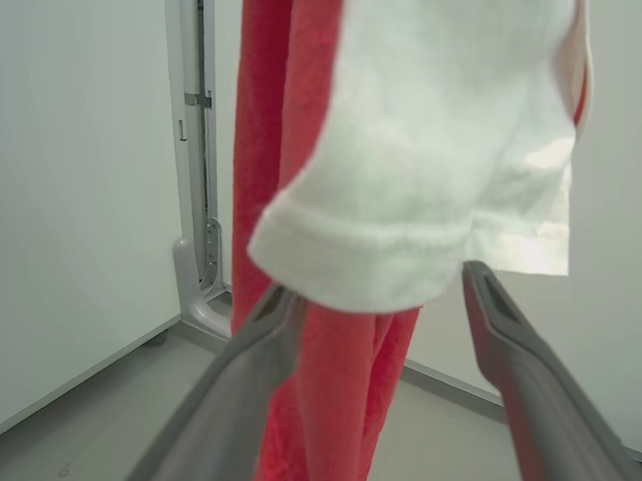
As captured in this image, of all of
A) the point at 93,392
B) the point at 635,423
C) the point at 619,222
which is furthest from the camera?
the point at 93,392

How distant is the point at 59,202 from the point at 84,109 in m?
0.13

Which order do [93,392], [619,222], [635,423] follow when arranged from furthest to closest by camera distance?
1. [93,392]
2. [635,423]
3. [619,222]

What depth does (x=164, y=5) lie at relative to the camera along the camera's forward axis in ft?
1.94

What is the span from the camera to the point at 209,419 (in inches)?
2.67

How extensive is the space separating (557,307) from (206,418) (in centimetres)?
65.7

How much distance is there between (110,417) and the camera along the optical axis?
2.327ft

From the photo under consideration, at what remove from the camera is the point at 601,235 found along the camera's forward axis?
0.51 metres

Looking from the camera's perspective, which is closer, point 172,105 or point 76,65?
point 76,65

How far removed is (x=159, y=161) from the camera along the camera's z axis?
677 millimetres

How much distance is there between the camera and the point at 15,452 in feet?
2.10

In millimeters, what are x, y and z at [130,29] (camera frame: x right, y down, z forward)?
(-266, -297, 561)

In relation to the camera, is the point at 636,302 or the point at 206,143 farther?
the point at 206,143

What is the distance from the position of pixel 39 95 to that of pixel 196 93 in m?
0.30

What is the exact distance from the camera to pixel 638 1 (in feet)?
1.31

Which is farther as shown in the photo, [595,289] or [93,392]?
[93,392]

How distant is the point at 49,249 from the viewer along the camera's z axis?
1.869ft

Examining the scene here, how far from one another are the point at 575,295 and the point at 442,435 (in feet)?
1.19

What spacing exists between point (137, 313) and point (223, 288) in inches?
9.51

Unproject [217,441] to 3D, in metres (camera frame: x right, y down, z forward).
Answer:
(-0.017, 0.033, 0.065)

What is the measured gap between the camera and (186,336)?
0.90 metres

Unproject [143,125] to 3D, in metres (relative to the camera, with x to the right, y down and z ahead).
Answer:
(-0.275, -0.180, 0.628)

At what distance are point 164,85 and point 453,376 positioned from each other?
733 millimetres
